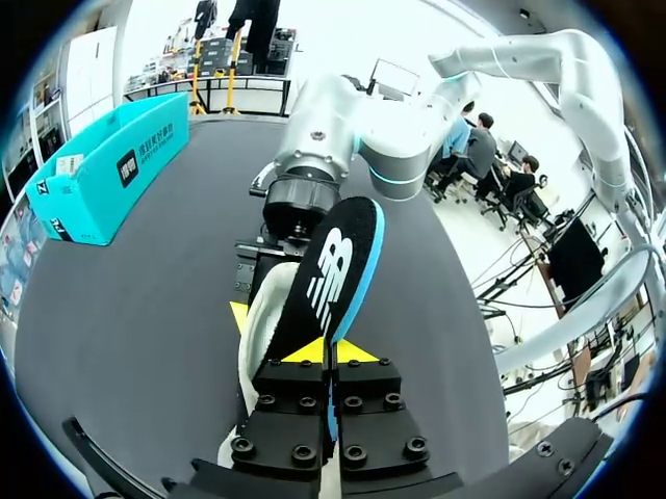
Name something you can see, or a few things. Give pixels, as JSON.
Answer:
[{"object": "insole", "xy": [335, 264]}]

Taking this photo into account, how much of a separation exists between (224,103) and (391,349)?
10.939ft

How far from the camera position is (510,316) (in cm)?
146.0

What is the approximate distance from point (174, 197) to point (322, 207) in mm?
341

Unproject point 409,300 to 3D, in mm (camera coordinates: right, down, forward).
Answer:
(121, 72, 320)

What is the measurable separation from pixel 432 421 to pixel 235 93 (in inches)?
132.15

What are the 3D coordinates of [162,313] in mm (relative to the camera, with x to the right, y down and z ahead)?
(-211, 74, 209)

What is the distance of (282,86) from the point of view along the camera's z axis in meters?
2.163

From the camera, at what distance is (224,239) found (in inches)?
12.00

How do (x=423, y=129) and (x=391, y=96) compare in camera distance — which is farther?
(x=391, y=96)

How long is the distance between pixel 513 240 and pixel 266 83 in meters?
4.066

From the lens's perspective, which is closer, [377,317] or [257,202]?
[377,317]

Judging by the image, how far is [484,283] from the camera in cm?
158.2

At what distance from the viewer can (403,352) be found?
26.3cm

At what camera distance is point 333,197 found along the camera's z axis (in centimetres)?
18.1

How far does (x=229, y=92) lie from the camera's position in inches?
57.84

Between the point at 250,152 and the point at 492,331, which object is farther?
the point at 492,331

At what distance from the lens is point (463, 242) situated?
1890mm
